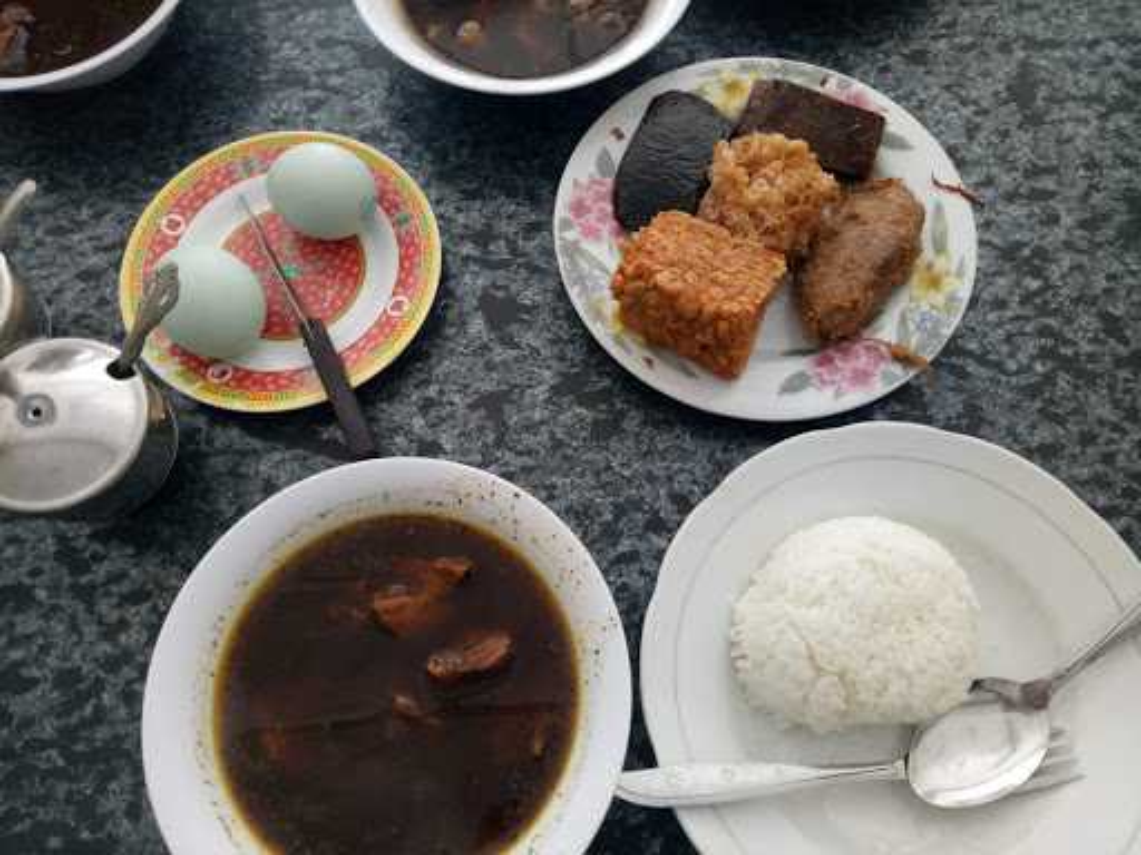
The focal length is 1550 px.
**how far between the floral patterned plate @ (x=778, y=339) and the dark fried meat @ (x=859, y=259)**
About 2.0 inches

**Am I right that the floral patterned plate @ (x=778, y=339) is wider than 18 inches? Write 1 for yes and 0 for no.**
0

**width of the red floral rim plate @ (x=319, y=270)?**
About 5.8 inches

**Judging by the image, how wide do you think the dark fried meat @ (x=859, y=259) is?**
About 1.8 inches

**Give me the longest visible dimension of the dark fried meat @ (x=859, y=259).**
About 3.2 inches

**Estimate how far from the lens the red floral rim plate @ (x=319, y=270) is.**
About 28.6 inches

